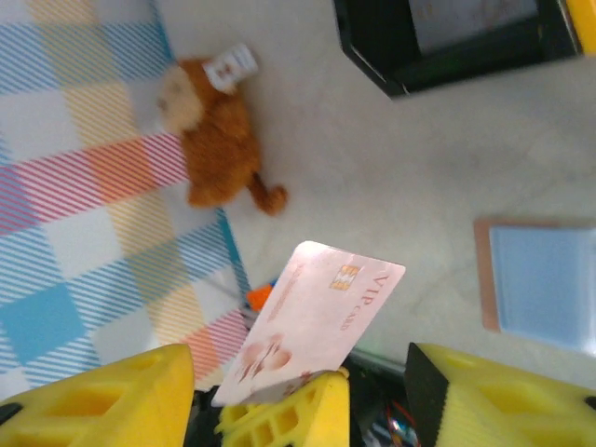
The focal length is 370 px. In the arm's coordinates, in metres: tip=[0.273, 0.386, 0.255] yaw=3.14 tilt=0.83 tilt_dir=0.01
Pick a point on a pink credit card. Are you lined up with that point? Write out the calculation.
Pink credit card: at (312, 318)
Spot straight below the gripper: (570, 162)
Offset right in the image ≈ -0.030 m
Offset up in the image ≈ -0.024 m
Image right, in the arm's axes = (cos(yaw), sin(yaw)) = (cos(3.14), sin(3.14)) = (-1.000, 0.002)
Image up, in the arm's axes = (-sin(yaw), cos(yaw)) = (-0.002, -1.000)
Move = offset right * image right + offset up * image up = -0.030 * (-1.000, 0.002) + (-0.024) * (-0.002, -1.000) = (0.030, 0.024) m
New position = tip + move = (0.273, 0.386) + (0.030, 0.024) = (0.303, 0.410) m
Length of the move = sqrt(0.030^2 + 0.024^2) = 0.038 m
Lined up (within 0.02 m)? 0.038 >= 0.02, so no
